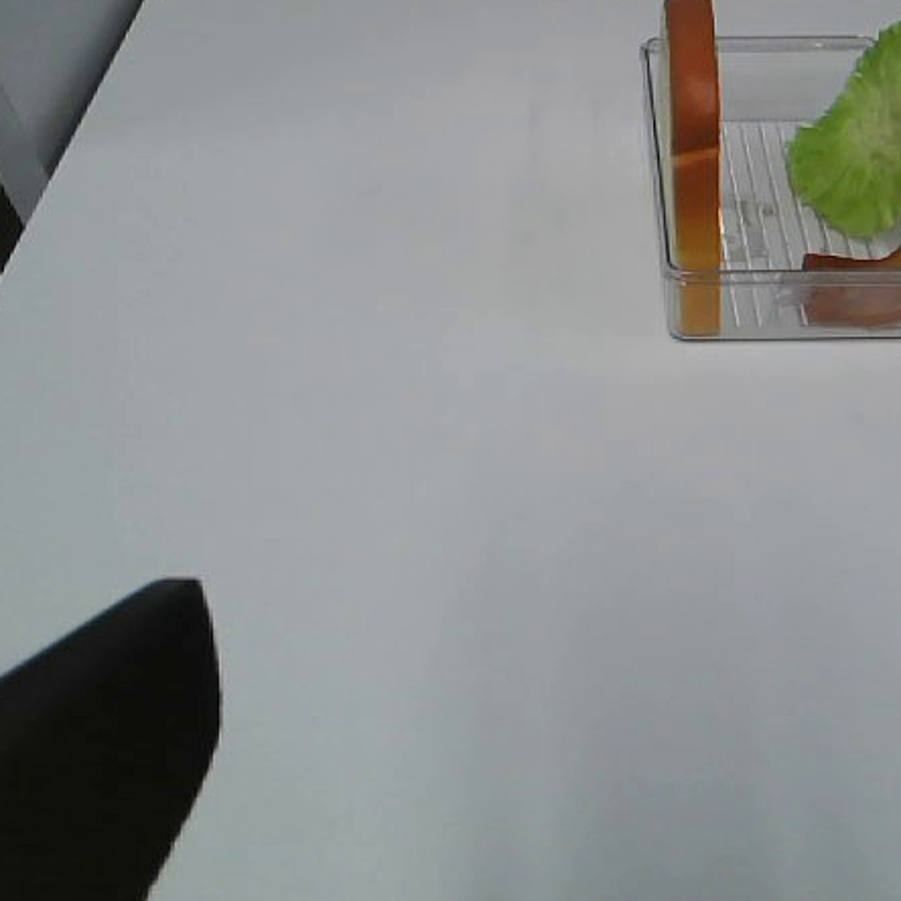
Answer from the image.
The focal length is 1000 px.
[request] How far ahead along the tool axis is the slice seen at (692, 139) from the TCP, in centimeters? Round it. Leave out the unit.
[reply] 31
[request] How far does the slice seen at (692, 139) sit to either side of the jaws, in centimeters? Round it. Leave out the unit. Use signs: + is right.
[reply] 4
